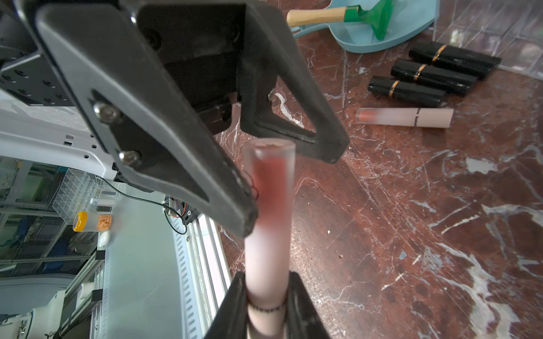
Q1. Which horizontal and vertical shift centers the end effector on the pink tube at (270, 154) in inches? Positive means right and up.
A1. 0.0, 2.5

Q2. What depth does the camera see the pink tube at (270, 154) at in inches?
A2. 2.5

